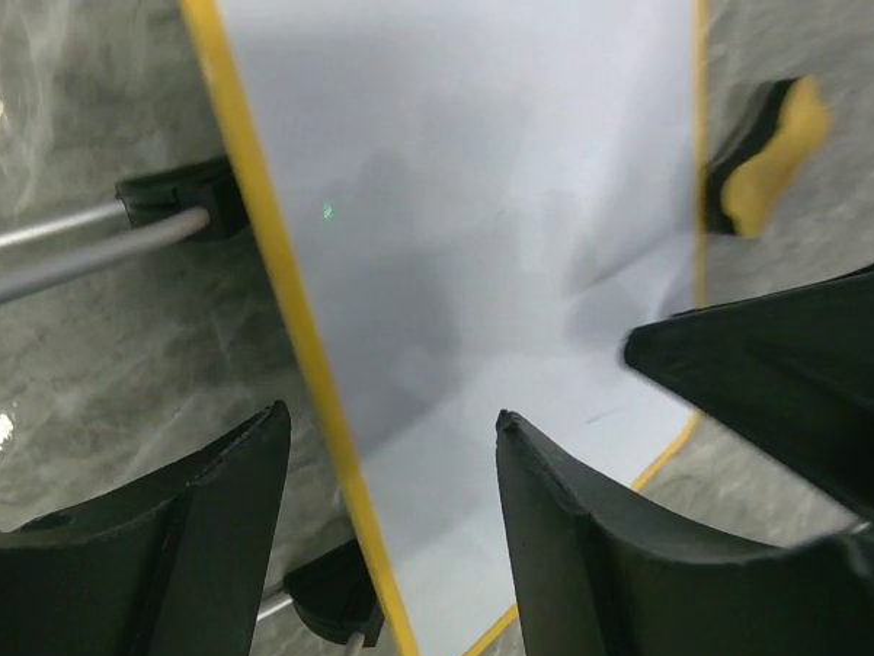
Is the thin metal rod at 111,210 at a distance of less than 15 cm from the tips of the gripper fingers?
Yes.
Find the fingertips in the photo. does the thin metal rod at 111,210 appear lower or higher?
Higher.
